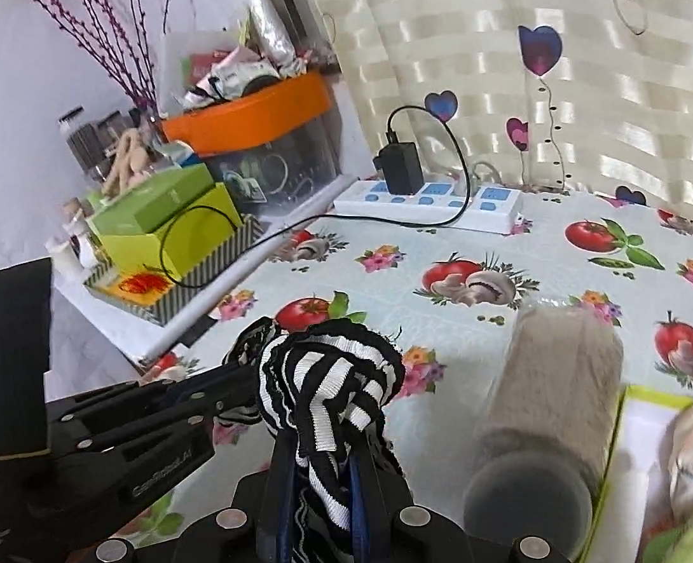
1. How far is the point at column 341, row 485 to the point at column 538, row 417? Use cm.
Looks like 14.2 cm.
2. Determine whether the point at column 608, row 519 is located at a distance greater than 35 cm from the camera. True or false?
false
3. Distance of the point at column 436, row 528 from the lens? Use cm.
I'd say 6.7 cm.
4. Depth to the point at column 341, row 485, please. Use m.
That's 0.090 m.
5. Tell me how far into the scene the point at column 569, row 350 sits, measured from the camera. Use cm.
20.8 cm, roughly.
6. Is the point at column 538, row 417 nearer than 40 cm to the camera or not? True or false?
true
